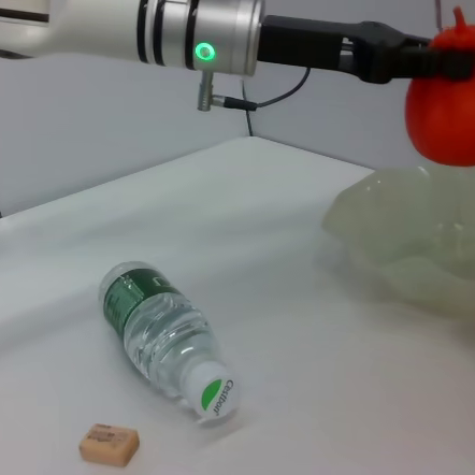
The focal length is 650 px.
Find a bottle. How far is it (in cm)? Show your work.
Pixel: (164, 336)
Opposite edges: (139, 373), (201, 313)
Apparent span = √((201 - 139)² + (373 - 313)²) = 86 px
Physical span ≈ 6.0 cm
Distance from the camera = focal length × physical span / apparent span = 650 × 6.0 / 86 = 45.3 cm
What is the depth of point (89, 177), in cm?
95.0
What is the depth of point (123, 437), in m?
0.411
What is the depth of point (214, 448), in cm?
40.4
